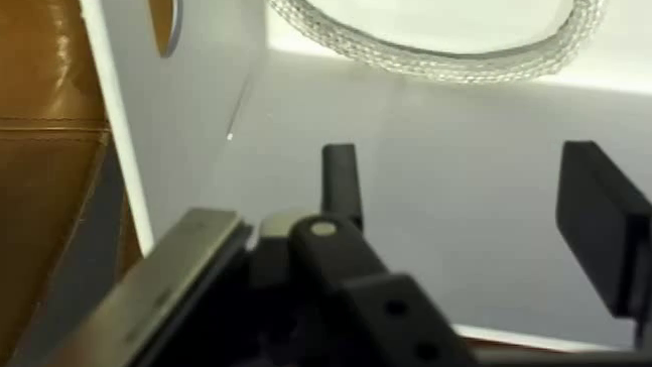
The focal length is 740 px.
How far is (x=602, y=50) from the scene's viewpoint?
378mm

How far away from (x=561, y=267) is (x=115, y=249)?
251 mm

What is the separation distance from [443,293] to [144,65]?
0.505ft

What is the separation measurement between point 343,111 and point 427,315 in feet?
0.97

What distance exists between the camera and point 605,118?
386mm

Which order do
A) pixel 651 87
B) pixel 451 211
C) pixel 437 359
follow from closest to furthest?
pixel 437 359, pixel 451 211, pixel 651 87

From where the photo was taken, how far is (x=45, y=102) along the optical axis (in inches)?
17.03

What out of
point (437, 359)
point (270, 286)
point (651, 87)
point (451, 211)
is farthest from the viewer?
point (651, 87)

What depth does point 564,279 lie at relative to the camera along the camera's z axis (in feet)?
1.07

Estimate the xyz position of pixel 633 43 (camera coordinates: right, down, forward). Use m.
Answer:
(0.158, -0.072, 0.372)

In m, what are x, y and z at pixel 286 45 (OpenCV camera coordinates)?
(-0.022, -0.076, 0.402)

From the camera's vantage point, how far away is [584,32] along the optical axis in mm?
364

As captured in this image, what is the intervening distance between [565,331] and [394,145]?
122 mm

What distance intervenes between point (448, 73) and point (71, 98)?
0.22 metres

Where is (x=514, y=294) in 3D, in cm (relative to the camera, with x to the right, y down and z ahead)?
(8.0, 4.7, 31.8)

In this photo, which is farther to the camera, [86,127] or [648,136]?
[86,127]

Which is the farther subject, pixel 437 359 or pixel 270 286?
pixel 270 286

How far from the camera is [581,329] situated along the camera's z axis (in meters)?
0.31

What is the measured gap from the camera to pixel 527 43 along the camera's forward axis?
37.4cm

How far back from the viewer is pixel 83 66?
1.385ft

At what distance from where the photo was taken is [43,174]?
0.42m

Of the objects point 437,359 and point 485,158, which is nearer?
point 437,359

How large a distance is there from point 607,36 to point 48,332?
32.4 cm
